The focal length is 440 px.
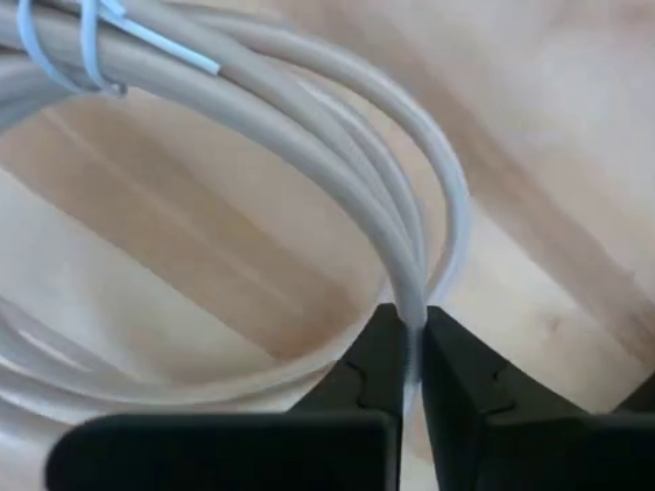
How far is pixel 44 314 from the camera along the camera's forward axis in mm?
166

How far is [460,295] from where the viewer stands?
6.55 inches

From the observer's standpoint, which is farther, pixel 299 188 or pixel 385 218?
pixel 299 188

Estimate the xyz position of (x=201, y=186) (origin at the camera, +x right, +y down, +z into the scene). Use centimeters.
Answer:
(-4.1, -2.0, 15.1)

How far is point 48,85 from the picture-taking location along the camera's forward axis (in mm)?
78

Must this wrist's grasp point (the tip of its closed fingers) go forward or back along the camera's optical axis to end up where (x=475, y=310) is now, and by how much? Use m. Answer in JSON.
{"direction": "forward", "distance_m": 0.063}

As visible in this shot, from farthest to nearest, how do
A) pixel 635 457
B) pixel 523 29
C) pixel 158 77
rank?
pixel 523 29, pixel 158 77, pixel 635 457

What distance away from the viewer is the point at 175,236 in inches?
6.20

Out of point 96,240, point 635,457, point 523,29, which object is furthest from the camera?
point 96,240

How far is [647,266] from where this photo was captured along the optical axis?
0.165 m

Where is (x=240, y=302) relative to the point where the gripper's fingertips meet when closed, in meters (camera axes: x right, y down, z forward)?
(-0.052, 0.002, 0.059)

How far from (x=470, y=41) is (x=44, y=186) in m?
0.144

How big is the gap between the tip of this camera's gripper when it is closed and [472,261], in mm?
65

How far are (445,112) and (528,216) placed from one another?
50mm

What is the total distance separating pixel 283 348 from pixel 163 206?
0.222 ft

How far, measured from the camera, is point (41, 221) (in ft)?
0.507

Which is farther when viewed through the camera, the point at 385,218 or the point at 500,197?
the point at 500,197

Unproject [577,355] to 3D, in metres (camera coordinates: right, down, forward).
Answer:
(0.105, 0.046, 0.177)

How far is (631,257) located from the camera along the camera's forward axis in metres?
0.163

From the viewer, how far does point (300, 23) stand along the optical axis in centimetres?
13.5

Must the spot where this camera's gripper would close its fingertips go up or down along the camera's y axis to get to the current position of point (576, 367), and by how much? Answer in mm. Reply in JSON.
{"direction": "down", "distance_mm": 33}

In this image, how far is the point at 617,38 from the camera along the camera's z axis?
0.449ft

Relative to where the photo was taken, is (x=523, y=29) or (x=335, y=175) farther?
(x=523, y=29)

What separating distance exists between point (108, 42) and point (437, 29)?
0.101 meters

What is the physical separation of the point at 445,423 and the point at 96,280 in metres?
0.135

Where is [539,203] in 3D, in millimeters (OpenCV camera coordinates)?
(78, -15, 156)

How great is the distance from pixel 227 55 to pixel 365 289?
0.354 feet
